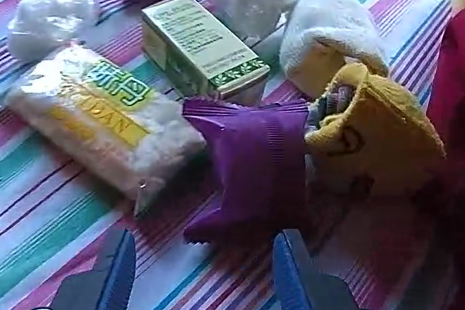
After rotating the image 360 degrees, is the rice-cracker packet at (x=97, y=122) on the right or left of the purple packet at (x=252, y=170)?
left
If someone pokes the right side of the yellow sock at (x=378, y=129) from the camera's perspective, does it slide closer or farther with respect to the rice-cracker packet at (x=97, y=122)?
closer
